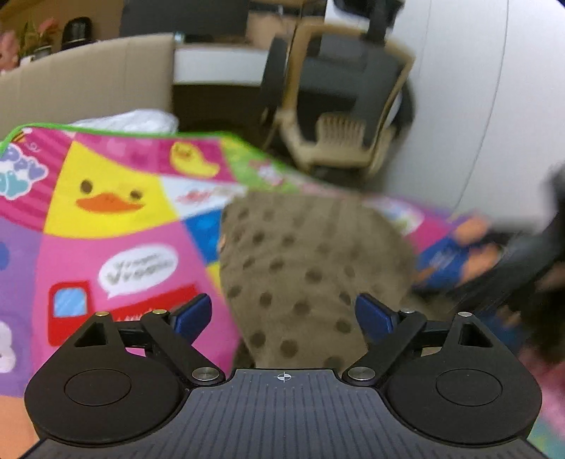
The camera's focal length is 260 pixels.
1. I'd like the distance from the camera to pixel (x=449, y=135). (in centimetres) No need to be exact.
76 cm.
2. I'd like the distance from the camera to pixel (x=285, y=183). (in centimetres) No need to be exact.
70 cm.
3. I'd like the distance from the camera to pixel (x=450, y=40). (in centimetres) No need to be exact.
62 cm.
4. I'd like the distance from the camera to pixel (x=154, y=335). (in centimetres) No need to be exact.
7 cm.
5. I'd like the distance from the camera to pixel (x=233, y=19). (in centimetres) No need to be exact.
105 cm.
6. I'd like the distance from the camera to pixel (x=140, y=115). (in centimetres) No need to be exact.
79 cm.
